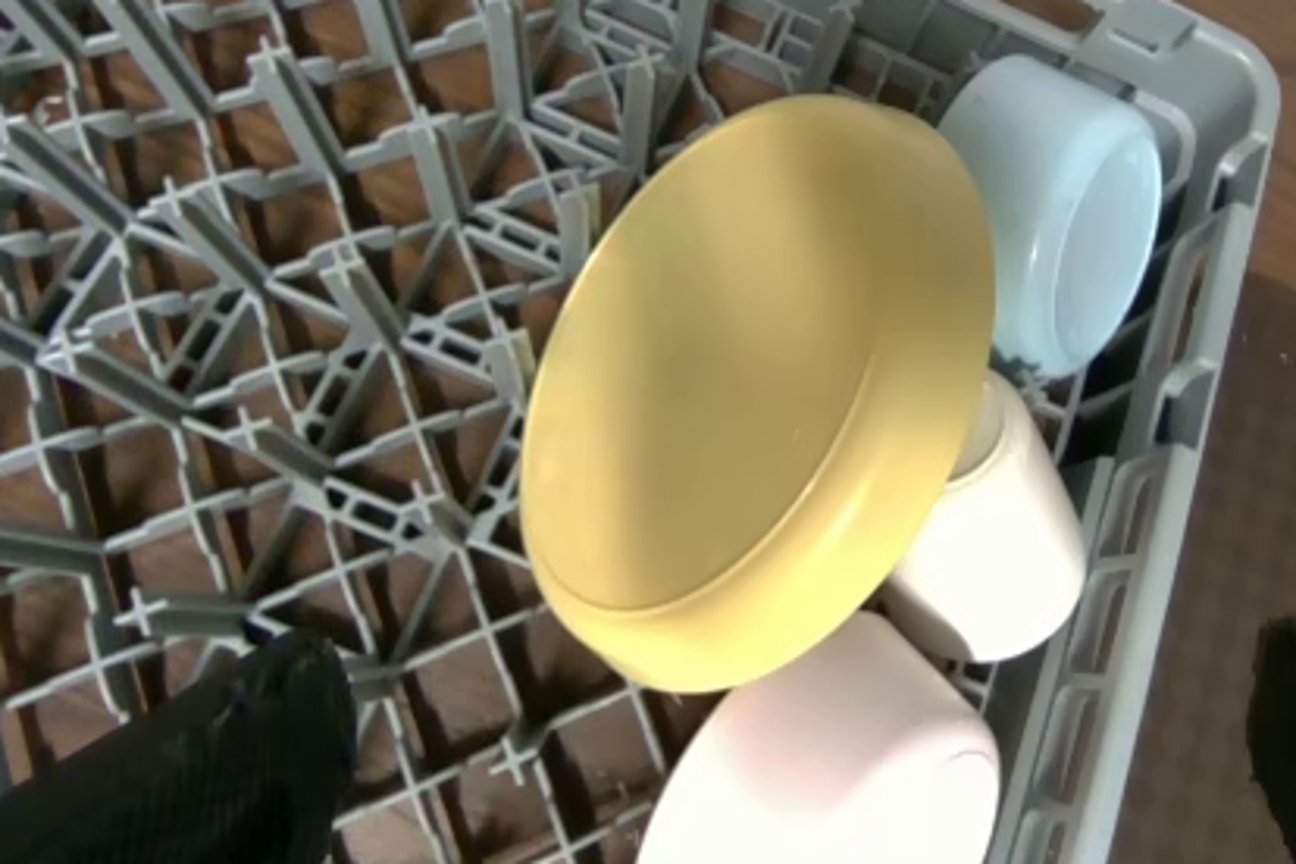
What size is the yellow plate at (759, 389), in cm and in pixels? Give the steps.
Real span ~ 16.6 cm
Edge pixels: (617, 667), (894, 113)
Span in the image = sqrt((894 - 617)**2 + (667 - 113)**2) = 619 px
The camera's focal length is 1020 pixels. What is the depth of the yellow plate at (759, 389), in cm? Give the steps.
Depth = focal length * real span / span in the image = 1020 * 16.6 / 619 = 27.4 cm
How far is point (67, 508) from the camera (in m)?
0.341
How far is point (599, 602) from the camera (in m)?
0.273
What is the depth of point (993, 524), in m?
0.302
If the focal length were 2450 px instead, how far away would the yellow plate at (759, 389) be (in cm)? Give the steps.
Depth = focal length * real span / span in the image = 2450 * 16.6 / 619 = 65.7 cm
